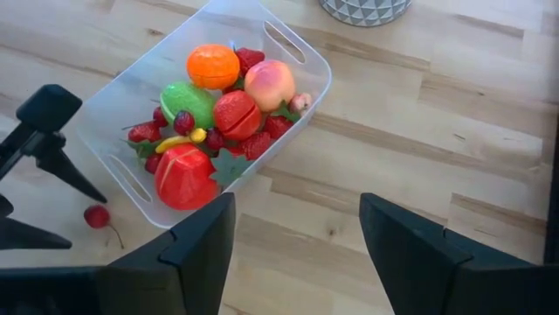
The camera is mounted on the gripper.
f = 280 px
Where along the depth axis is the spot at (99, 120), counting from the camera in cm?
Approximately 32.8 cm.
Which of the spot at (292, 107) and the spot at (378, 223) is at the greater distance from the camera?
The spot at (292, 107), it's more distant.
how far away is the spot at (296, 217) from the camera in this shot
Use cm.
About 29.6 cm from the camera.
